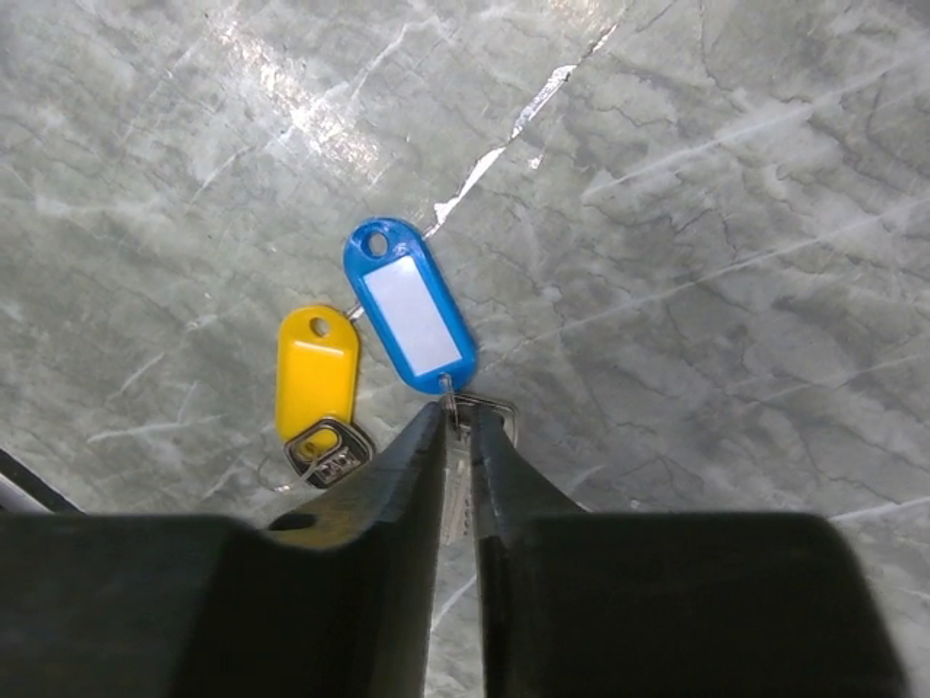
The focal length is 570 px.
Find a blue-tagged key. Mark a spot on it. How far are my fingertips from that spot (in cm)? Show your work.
Where the fingertips would meet: at (455, 417), depth ≈ 14.9 cm
Blue-tagged key: at (388, 265), depth ≈ 14.3 cm
Forward = object depth - fingertip depth = 14.3 - 14.9 = -0.6 cm
Right of the fingertips ≈ -1.7 cm
Down from the fingertips ≈ -3.9 cm
Distance = √(forward² + right² + down²) = √((-0.6)² + (-1.7)² + (-3.9)²) = 4.3 cm
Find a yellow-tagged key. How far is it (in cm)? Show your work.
Pixel: (317, 341)
Edge pixels: (278, 372), (357, 375)
Apparent span = √((357 - 278)² + (375 - 372)²) = 79 px
True span ≈ 2.2 cm
Depth = focal length × true span / apparent span = 570 × 2.2 / 79 = 15.9 cm
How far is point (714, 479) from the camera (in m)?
0.153
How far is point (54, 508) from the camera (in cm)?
20.4
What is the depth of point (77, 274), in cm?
16.5
